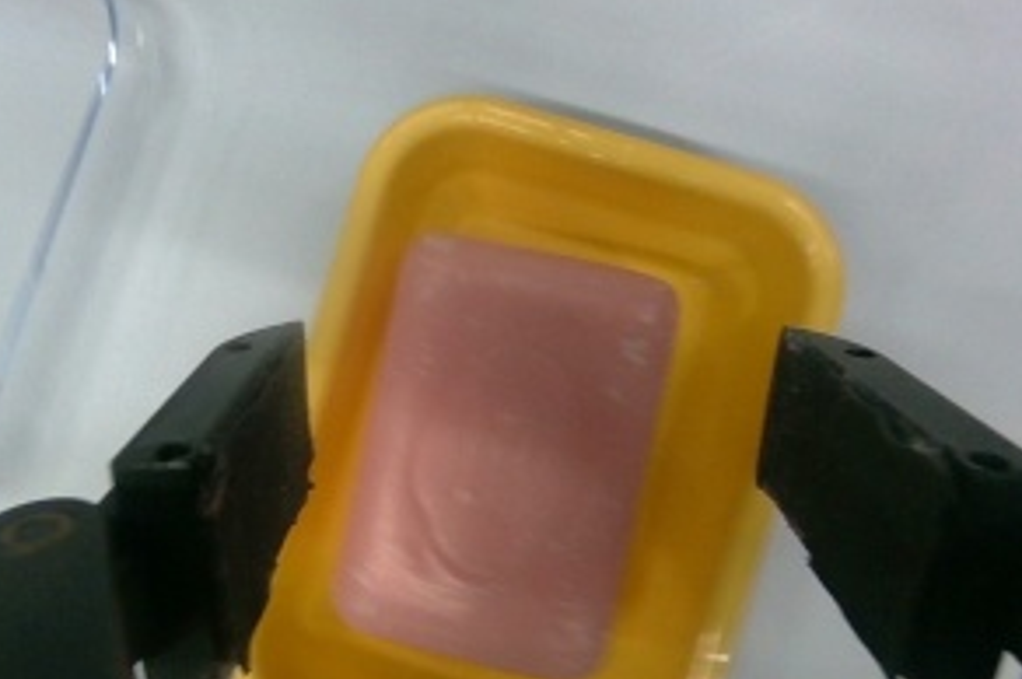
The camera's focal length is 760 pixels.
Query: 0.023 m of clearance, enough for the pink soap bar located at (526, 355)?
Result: no
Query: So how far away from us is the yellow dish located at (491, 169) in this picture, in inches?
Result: 6.0
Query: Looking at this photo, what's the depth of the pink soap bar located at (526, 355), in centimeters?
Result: 13.4
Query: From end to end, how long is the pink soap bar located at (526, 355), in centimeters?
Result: 7.4
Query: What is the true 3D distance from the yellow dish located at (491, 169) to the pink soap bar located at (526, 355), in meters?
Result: 0.042
